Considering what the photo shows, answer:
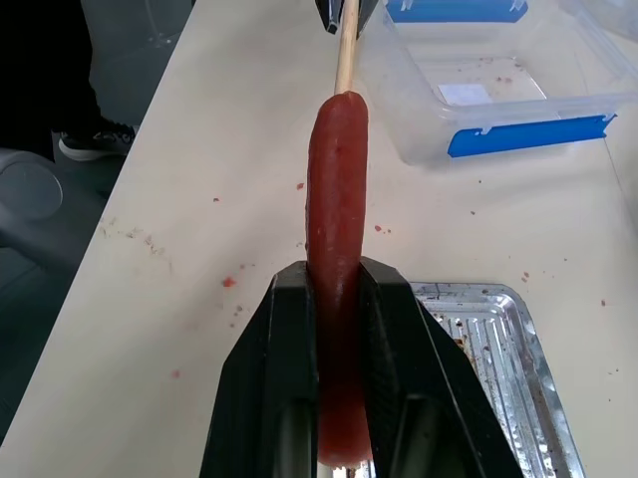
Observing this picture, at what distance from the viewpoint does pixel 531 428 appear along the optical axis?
0.713 feet

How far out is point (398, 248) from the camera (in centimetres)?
26.3

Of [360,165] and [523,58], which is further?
[523,58]

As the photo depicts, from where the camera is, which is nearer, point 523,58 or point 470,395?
point 470,395

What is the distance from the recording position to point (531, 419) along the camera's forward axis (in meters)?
0.220

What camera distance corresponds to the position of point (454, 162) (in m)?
0.311

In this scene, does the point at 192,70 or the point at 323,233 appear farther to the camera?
the point at 192,70

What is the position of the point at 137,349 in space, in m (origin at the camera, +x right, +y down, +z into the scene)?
(-0.093, 0.059, 0.208)

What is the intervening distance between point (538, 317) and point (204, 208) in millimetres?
228

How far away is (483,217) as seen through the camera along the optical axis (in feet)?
0.951

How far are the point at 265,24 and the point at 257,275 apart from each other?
0.239m

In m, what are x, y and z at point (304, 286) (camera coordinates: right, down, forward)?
(-0.002, 0.010, 0.078)

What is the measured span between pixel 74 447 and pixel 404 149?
0.908ft

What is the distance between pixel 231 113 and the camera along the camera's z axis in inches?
11.54

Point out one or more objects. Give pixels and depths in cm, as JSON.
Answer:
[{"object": "reddish-brown sausage", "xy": [335, 240], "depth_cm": 8.7}]

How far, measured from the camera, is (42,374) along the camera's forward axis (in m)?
0.190

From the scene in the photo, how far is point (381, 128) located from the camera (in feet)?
1.027
